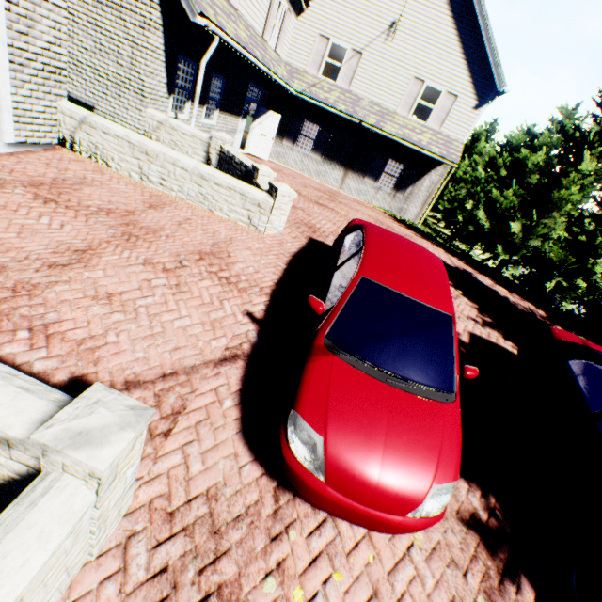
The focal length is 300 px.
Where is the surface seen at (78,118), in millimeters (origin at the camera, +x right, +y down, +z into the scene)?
(-4486, -3690, 6070)

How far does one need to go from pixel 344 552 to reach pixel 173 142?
972 cm

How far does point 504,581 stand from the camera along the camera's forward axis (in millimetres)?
3139

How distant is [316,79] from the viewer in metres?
15.2

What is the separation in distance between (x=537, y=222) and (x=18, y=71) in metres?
23.1

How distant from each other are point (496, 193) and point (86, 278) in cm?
2559

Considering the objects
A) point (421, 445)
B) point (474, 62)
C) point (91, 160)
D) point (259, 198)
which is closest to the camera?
point (421, 445)

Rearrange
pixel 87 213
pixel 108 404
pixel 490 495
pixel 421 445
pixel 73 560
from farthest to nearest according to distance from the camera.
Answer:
pixel 87 213 → pixel 490 495 → pixel 421 445 → pixel 73 560 → pixel 108 404

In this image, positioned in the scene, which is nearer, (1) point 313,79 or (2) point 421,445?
(2) point 421,445

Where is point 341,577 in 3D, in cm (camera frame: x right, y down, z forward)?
(37, 247, 270)

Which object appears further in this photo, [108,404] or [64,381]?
[64,381]

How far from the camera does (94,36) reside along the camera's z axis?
7664 millimetres

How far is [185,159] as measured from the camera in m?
6.01

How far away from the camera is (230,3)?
9.37 meters

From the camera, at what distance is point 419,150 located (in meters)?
14.5

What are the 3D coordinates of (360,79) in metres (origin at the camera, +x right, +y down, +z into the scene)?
(2.97, -11.02, 14.97)

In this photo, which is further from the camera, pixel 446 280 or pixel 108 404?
pixel 446 280

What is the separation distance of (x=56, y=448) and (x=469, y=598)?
12.6 feet

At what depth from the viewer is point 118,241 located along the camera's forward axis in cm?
465

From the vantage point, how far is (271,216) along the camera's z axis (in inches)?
239

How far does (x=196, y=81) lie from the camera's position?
9.64 metres

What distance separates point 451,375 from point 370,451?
1400mm

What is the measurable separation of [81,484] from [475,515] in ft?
13.3
